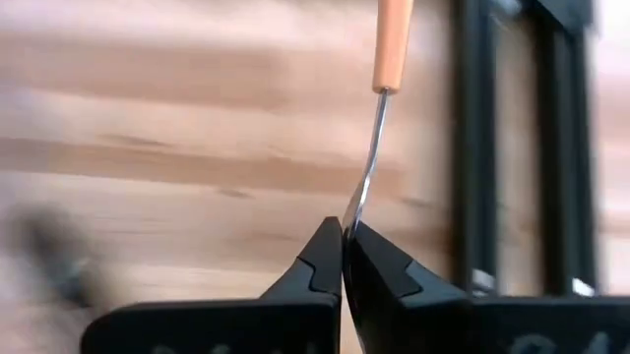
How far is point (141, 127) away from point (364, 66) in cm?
13.0

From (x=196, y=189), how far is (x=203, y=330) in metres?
0.146

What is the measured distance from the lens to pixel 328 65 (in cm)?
18.5

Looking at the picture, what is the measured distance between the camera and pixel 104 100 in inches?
6.79

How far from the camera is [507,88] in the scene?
0.605ft

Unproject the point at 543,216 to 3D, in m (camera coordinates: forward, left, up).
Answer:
(0.178, -0.125, -0.023)

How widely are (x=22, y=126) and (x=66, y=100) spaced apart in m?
0.025

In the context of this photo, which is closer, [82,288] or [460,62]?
[82,288]

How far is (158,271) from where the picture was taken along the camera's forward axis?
16.4cm

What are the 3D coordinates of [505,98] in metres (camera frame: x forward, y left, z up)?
(0.184, -0.107, 0.045)

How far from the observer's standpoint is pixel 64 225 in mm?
163

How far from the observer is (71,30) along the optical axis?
17.5 cm

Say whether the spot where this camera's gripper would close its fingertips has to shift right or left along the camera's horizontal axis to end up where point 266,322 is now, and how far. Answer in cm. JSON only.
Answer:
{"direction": "left", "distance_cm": 1.7}

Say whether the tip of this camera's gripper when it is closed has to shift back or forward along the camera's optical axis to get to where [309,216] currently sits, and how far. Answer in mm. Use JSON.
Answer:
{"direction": "forward", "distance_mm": 65}

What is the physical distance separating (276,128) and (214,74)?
4.7 centimetres

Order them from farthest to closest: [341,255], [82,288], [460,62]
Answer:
[460,62]
[82,288]
[341,255]

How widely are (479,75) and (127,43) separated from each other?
0.647ft

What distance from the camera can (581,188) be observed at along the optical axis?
170 mm

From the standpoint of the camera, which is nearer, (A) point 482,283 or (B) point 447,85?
(A) point 482,283

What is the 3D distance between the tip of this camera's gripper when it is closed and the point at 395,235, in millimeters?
75

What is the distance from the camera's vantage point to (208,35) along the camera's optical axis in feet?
0.594

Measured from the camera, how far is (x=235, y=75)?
180 millimetres

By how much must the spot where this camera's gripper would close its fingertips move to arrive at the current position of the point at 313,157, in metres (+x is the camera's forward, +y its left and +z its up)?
(0.069, 0.015, 0.029)

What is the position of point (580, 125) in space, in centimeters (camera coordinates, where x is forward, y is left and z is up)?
(17.3, -14.2, 2.8)

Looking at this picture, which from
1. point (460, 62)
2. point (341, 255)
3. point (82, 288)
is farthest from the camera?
point (460, 62)

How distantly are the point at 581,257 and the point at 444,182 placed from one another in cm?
7.8
